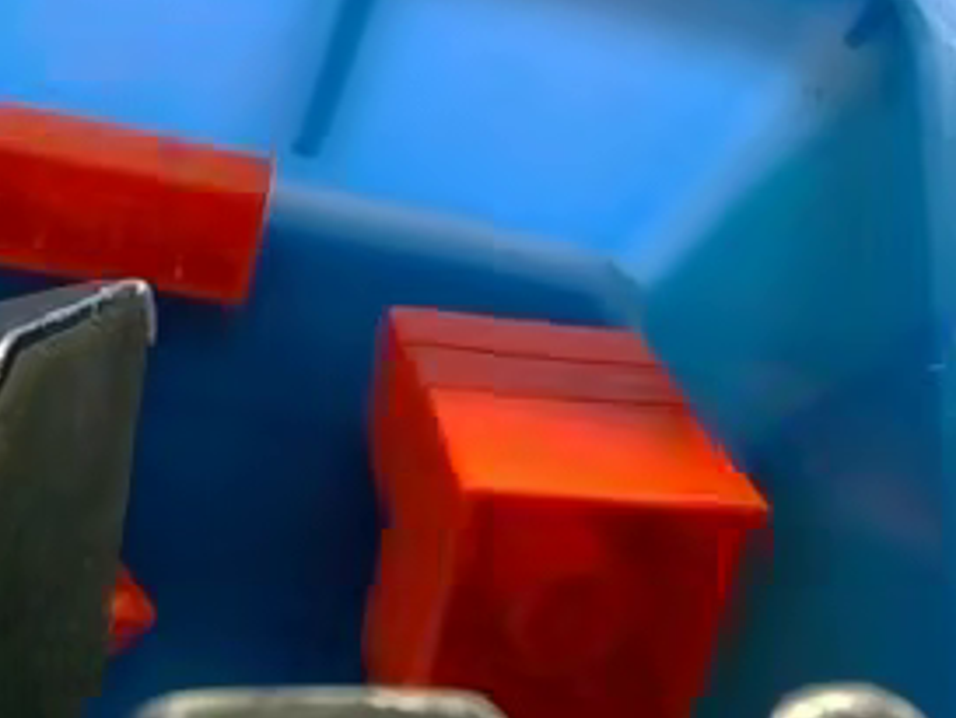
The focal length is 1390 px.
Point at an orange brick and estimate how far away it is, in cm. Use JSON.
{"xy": [544, 516], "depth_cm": 13.2}
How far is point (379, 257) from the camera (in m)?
0.179
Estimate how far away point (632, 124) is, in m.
0.167
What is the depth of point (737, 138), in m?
0.165
